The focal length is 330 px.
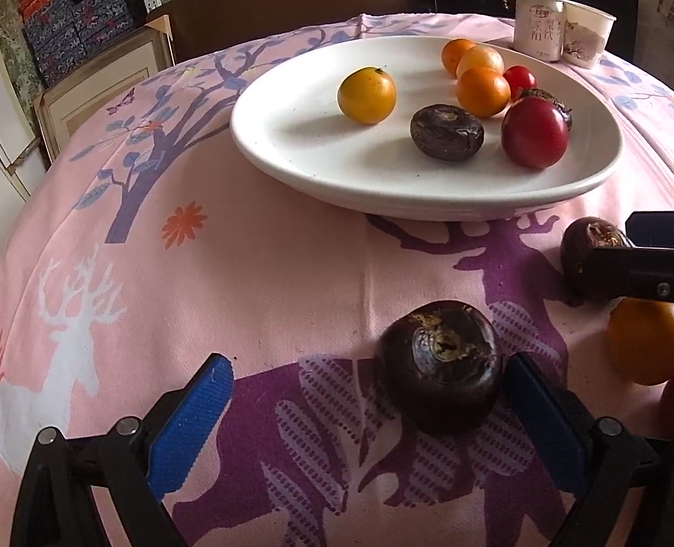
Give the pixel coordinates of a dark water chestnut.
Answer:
(440,366)

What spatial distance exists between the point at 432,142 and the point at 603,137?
11.3 centimetres

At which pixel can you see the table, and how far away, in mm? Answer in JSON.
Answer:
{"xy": [275, 256], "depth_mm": 156}

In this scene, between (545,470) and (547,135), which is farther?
(547,135)

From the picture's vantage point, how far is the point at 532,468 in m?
0.084

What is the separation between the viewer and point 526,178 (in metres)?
0.152

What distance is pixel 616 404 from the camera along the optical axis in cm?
8.7

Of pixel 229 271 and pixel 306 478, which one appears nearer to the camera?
pixel 306 478

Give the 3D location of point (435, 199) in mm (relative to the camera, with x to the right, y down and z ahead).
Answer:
(34, -26, 109)

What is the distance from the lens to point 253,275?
15.2 centimetres

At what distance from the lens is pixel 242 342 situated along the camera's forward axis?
133mm

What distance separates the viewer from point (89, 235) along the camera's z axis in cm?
19.7

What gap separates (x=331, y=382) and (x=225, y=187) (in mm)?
139

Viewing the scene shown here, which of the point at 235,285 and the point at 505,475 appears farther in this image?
the point at 235,285

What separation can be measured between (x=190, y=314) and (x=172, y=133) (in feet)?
0.697

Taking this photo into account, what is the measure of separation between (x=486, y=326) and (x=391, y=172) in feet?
0.331

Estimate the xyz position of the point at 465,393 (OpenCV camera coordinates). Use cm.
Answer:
(3.7, 3.6, 8.9)

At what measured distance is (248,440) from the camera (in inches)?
4.28

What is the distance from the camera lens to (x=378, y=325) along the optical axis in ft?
0.419
